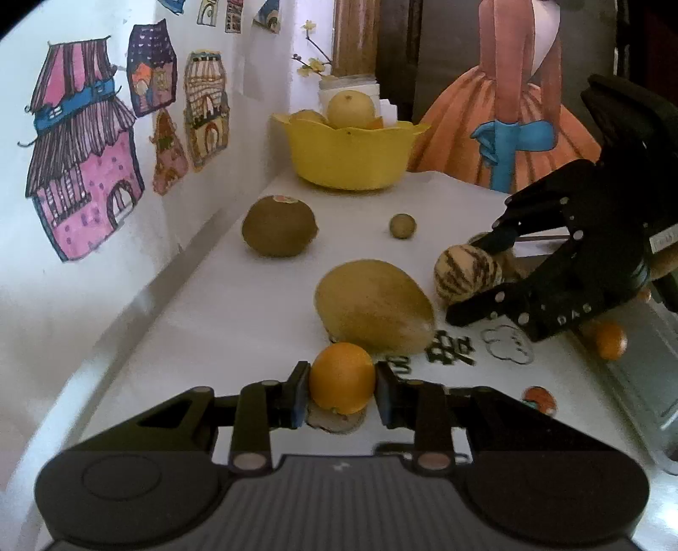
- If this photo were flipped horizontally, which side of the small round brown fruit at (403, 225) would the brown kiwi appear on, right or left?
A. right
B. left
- A.
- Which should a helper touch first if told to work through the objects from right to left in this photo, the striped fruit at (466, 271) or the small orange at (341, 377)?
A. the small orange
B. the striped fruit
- B.
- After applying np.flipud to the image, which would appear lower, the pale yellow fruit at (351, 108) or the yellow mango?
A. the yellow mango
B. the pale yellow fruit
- B.
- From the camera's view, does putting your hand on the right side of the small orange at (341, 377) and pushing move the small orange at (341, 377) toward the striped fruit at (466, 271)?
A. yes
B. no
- B.
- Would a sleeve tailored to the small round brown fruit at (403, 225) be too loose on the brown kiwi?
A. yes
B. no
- B.
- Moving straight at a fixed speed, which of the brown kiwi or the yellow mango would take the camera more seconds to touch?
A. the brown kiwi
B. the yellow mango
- A.
